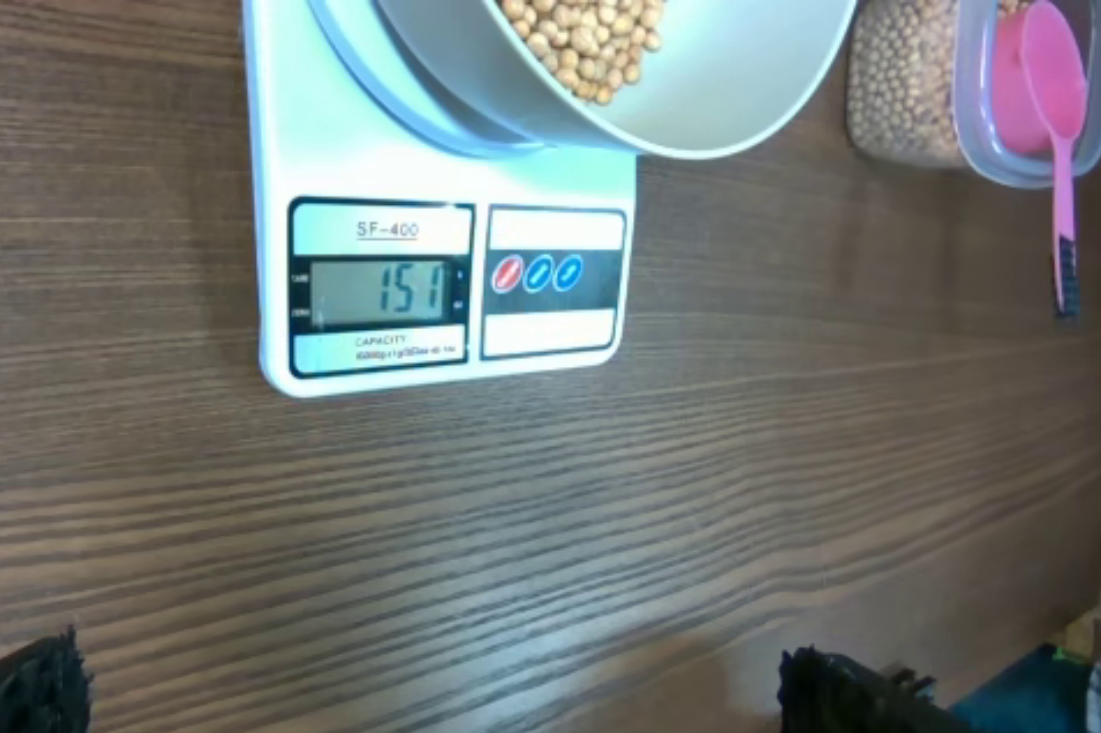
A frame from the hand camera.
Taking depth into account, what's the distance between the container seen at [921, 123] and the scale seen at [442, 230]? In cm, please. 27.9 centimetres
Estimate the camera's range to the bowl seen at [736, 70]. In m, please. 0.235 metres
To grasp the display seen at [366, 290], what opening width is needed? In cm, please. 1.9 centimetres
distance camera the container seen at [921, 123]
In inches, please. 14.6 inches
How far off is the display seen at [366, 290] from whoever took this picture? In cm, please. 24.1 centimetres
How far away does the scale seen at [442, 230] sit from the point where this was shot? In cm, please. 25.1 centimetres
